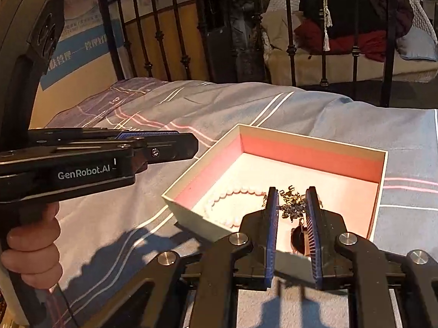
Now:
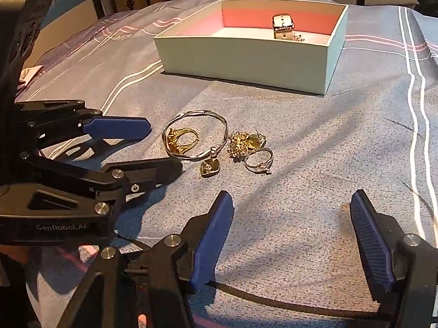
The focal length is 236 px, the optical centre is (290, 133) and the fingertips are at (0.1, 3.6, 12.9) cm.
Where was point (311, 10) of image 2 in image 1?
[346, 153]
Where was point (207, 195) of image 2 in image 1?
out of view
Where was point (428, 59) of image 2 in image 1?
out of view
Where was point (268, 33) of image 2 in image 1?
[294, 175]
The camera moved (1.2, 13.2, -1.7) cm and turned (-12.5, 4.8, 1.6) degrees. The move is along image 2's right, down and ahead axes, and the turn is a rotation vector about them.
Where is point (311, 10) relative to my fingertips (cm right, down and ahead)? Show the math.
Same point in image 1: (346, 153)
Lens distortion: too large to triangulate
Depth by eye ≈ 29.2 cm
Right of the camera ≈ 2.9 cm
Down from the camera ≈ -16.8 cm
From the fingertips = (right, down, depth) - fingertips = (2.9, -16.8, 29.2) - (0.1, 3.6, 12.9) = (2.8, -20.4, 16.3) cm
Between the fingers? no
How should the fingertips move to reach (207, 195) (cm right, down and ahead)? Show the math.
Same point in image 1: out of view, so can't triangulate
Depth by eye ≈ 13.2 cm
Right of the camera ≈ -5.0 cm
Down from the camera ≈ 3.7 cm
From the fingertips = (right, down, depth) - fingertips = (-5.0, 3.7, 13.2) - (0.1, 3.6, 12.9) = (-5.1, 0.1, 0.3) cm
Between the fingers? no
